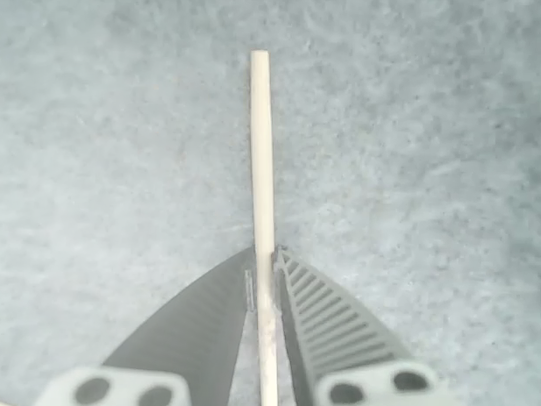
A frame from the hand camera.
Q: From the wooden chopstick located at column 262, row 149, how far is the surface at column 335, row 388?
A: approx 0.078 metres
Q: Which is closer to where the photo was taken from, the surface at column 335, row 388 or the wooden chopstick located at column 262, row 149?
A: The surface at column 335, row 388, by the look of it.
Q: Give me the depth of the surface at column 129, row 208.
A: Looks like 0.141 metres.
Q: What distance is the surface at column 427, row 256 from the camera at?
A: Maybe 0.151 metres.
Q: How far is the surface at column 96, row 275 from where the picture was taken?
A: It's roughly 0.151 metres from the lens.
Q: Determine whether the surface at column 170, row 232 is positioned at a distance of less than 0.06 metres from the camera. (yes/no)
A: no
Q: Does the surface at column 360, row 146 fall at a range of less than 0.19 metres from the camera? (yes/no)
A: yes
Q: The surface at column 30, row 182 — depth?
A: Approximately 0.136 metres.
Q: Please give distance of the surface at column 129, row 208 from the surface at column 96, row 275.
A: 0.032 metres
